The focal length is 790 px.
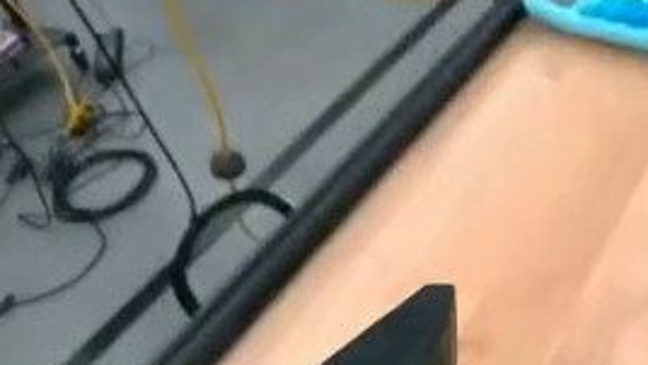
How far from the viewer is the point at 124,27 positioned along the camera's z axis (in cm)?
314.2

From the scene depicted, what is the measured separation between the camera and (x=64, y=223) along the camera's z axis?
2242 mm

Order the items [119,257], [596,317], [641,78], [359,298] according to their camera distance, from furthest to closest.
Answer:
[119,257], [641,78], [359,298], [596,317]

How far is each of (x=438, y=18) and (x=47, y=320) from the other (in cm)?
136.8

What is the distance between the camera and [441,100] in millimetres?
543

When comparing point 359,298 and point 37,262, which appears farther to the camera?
point 37,262

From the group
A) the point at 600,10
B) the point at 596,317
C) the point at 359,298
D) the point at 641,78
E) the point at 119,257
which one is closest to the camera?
the point at 596,317

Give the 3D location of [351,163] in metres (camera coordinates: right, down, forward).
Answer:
(0.019, -0.012, 0.503)

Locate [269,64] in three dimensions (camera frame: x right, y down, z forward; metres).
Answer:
(-0.156, -0.371, 2.559)

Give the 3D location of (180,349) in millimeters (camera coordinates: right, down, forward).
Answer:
(-71, 86, 427)

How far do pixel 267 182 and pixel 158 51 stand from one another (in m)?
1.046

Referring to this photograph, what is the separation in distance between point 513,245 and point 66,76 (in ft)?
8.696

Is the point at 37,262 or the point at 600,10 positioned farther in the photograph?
the point at 37,262

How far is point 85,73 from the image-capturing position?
9.634ft

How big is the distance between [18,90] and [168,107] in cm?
65.7

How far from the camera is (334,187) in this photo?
0.489 metres

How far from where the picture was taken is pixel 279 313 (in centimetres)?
44.8

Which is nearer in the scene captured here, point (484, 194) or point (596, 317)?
point (596, 317)

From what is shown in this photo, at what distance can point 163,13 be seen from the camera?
3.165 meters

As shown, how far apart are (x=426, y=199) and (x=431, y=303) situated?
384mm

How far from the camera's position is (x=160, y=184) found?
2.233 metres

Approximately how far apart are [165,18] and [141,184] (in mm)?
1063

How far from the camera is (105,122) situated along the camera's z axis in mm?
2624
